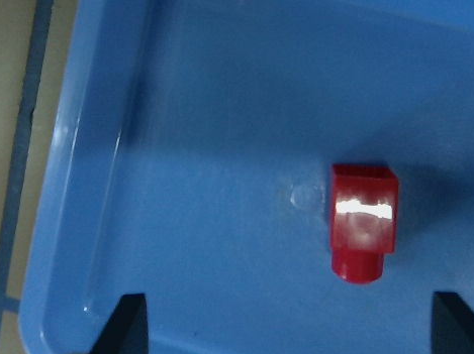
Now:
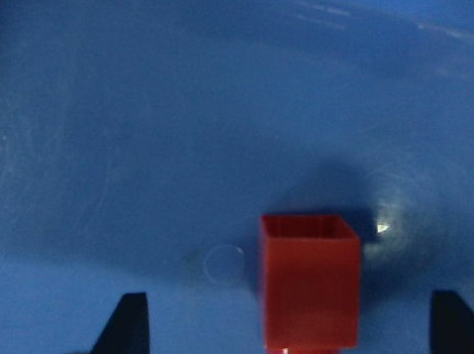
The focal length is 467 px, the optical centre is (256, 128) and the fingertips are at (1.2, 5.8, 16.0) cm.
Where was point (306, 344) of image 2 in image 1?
[359, 247]
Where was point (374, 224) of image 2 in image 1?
[419, 172]
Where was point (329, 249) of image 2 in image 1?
[378, 185]
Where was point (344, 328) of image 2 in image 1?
[385, 238]
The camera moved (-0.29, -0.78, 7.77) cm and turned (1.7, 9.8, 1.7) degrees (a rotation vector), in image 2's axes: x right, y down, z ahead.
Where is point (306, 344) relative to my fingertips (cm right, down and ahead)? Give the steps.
Match in image 1: (359, 247)
Lens distortion: small
Without the rotation = (359, 247) rotated by (-1.7, -9.8, -1.7) degrees = (282, 257)
Disparity in y = 257 - 344 = -87 px
Pixels from centre = 257 - 128 = 129 px
Depth = (focal length * move down - pixels from centre * move ahead) / disparity = (467 * (-0.78) - 129 * 7.77) / (-87) = (-364.26 - 1002.33) / (-87) = -1366.59 / (-87) = 15.7 cm
Right of the camera = (x - centre x) * depth / focal length = (306 - 256) * 15.7 / 467 = 1.7 cm
Down from the camera = (y - centre y) * depth / focal length = (344 - 128) * 15.7 / 467 = 7.3 cm
Offset = (right, down, depth) - fingertips = (1.7, 7.3, 15.7) - (1.2, 5.8, 16.0) = (0.5, 1.5, -0.3) cm
If I closed now, would that point be between the fingertips? maybe
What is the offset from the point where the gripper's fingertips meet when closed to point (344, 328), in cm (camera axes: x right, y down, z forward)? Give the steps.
Match in image 1: (385, 238)
Lens distortion: small
Without the rotation = (385, 238) rotated by (-1.7, -9.8, -1.7) degrees = (306, 246)
Disparity in y = 246 - 328 = -82 px
Pixels from centre = 246 - 128 = 118 px
Depth = (focal length * move down - pixels from centre * move ahead) / disparity = (467 * (-0.78) - 118 * 7.77) / (-82) = (-364.26 - 916.86) / (-82) = -1281.12 / (-82) = 15.6 cm
Right of the camera = (x - centre x) * depth / focal length = (344 - 256) * 15.6 / 467 = 2.9 cm
Down from the camera = (y - centre y) * depth / focal length = (328 - 128) * 15.6 / 467 = 6.7 cm
Offset = (right, down, depth) - fingertips = (2.9, 6.7, 15.6) - (1.2, 5.8, 16.0) = (1.7, 0.9, -0.4) cm
If I closed now, would that point be between the fingertips? yes
